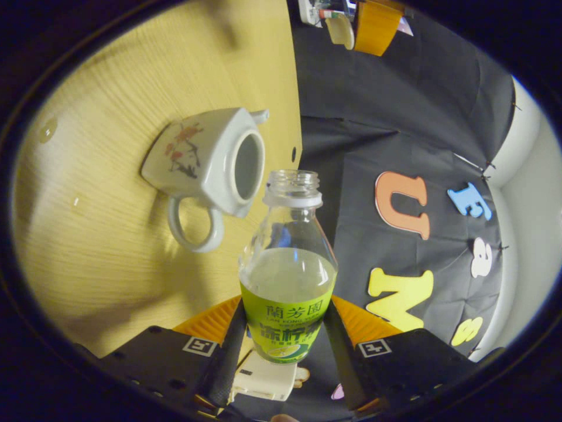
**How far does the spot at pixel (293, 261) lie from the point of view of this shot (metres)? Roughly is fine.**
Approximately 0.09 m.

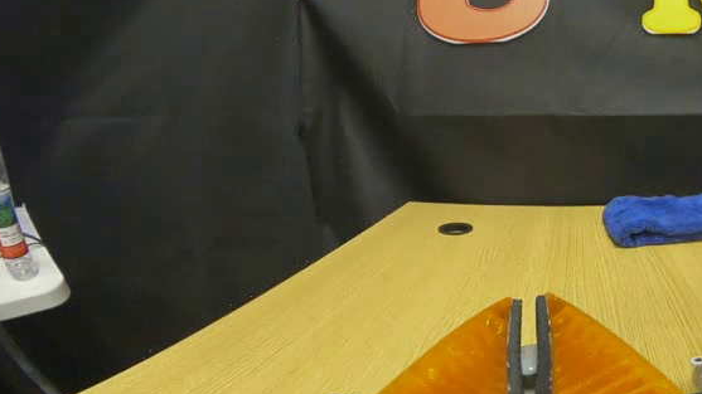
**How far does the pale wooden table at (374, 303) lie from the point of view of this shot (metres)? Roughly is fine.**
Approximately 0.38 m.

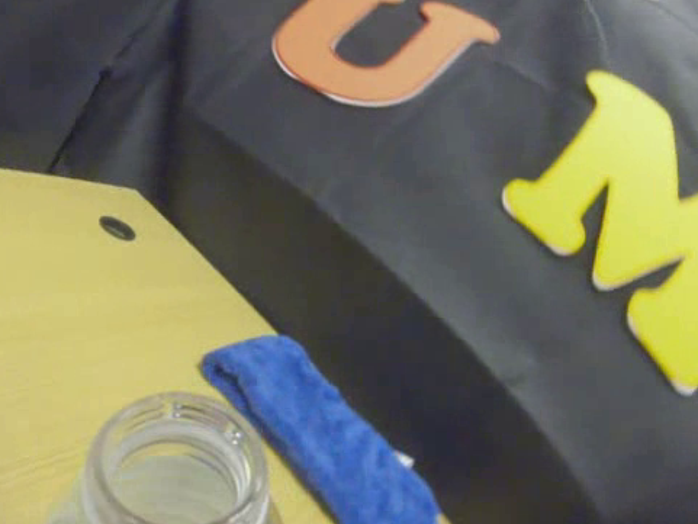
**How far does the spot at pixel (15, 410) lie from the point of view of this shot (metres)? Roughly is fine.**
Approximately 0.21 m.

